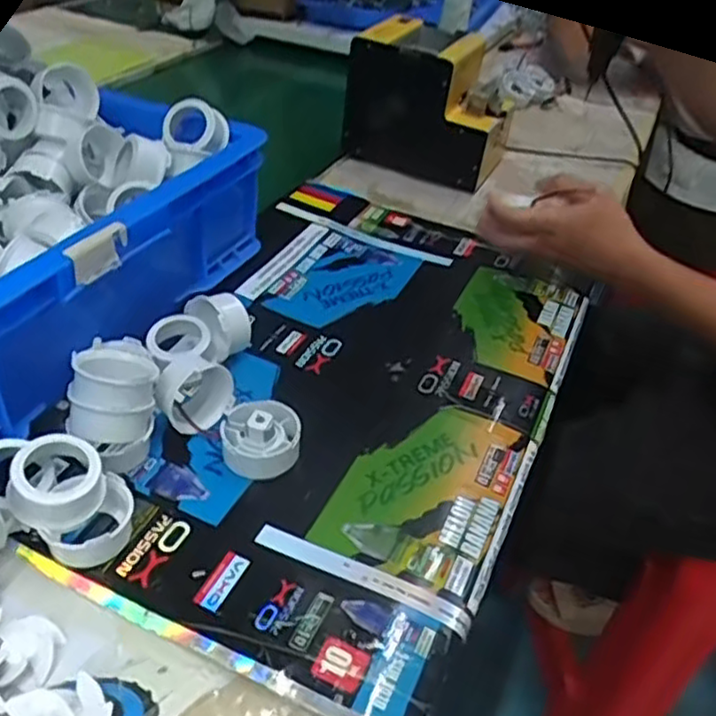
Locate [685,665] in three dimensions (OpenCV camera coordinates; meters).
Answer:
(0.408, 0.382, 0.863)

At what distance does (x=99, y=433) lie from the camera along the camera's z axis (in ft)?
1.452

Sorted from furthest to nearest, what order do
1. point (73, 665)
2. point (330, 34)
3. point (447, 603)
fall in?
point (330, 34) > point (447, 603) > point (73, 665)

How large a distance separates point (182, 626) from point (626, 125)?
826 mm

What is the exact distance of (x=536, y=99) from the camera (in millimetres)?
1119

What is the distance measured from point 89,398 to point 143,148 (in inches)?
9.16

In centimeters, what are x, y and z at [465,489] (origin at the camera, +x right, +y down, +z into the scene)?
(7.3, 9.0, 47.3)

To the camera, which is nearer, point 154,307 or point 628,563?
point 154,307

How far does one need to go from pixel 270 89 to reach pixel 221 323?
0.898 m

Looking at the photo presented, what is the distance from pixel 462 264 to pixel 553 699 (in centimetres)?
67.2

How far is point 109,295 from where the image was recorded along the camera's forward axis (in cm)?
54.5

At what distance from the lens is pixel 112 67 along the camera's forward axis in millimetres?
1067

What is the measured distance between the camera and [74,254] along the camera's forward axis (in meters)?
0.445

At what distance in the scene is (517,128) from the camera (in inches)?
45.03

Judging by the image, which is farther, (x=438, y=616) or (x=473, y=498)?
(x=473, y=498)

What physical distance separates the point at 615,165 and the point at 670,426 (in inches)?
14.64

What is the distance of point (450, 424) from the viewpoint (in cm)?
51.7

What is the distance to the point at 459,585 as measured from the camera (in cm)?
41.8

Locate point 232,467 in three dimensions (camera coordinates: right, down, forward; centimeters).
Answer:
(-8.6, 7.5, 47.6)

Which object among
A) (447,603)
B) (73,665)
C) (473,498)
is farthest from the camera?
(473,498)

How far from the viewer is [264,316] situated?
62.0 centimetres

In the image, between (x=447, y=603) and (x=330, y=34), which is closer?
(x=447, y=603)

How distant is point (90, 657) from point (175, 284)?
12.40 inches
